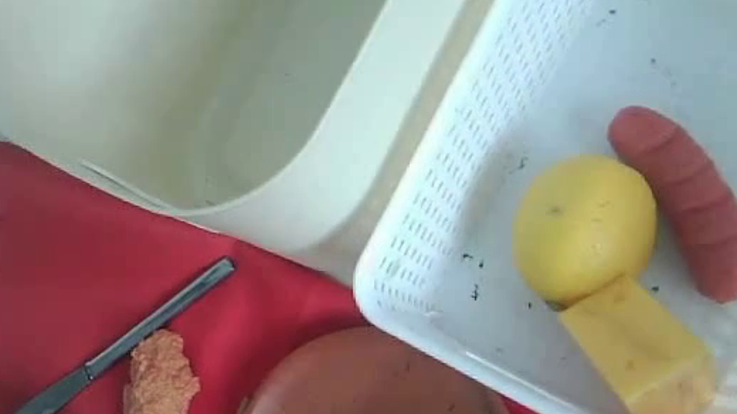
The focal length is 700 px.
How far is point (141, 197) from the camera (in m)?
0.27
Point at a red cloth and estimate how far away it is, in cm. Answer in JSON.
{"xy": [61, 267], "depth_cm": 43.0}
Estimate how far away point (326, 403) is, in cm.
35.0
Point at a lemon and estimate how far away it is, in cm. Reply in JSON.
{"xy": [584, 228], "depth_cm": 27.6}
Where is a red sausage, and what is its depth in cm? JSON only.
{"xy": [700, 206], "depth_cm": 28.8}
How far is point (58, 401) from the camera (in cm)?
42.0
